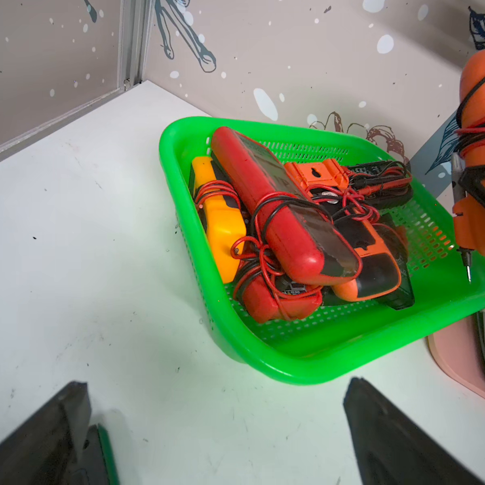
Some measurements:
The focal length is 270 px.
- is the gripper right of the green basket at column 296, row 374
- no
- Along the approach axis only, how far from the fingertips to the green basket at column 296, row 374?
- 2.0 in
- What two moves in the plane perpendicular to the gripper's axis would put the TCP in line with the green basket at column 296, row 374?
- right 1.9 in, then down 2.2 in
